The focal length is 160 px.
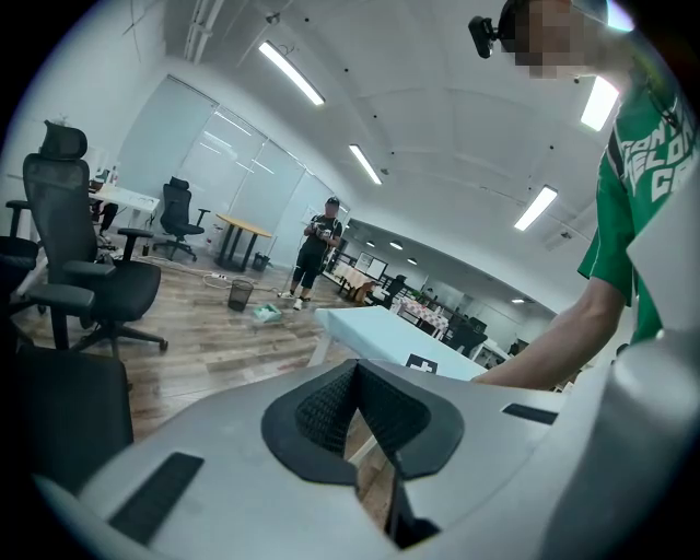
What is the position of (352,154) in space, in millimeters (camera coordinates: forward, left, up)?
(3746, -9, 3302)

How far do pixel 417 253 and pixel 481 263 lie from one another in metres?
2.363

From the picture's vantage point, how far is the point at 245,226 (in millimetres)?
2188

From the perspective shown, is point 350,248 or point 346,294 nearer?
point 346,294

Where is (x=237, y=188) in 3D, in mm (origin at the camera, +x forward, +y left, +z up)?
(2411, 2063, 1650)

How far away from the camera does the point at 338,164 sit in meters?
3.816

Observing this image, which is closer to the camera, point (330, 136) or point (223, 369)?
point (223, 369)

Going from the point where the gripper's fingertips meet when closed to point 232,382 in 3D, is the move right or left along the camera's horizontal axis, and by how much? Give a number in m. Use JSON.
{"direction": "left", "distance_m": 0.766}

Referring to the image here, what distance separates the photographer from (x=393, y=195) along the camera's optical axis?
444.6 cm

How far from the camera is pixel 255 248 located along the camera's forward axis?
321.4cm

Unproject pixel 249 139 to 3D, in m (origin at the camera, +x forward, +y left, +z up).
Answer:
(2.102, 1.800, 2.476)

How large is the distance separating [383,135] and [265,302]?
4.017m

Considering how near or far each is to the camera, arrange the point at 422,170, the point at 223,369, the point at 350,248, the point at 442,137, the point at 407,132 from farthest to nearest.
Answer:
the point at 350,248, the point at 422,170, the point at 407,132, the point at 442,137, the point at 223,369

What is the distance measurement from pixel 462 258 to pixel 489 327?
3.073 metres

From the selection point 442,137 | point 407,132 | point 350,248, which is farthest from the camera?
point 350,248

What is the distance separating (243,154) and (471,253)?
16.736ft

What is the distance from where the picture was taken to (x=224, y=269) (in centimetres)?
216.6

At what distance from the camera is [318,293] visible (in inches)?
136.09

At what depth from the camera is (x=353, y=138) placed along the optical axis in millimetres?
3138

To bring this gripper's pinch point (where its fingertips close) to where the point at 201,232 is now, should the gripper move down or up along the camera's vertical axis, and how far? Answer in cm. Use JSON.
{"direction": "up", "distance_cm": 72.3}

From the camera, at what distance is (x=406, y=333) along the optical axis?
3.351ft

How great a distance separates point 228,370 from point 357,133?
444.6cm

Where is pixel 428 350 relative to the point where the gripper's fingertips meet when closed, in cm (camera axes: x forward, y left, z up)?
(76.8, -43.6, -36.1)

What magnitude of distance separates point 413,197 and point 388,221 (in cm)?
97.3

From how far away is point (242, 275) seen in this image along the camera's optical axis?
2338 millimetres

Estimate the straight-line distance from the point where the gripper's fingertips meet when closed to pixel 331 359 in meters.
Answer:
1.703

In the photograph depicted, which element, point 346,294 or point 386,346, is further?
point 346,294
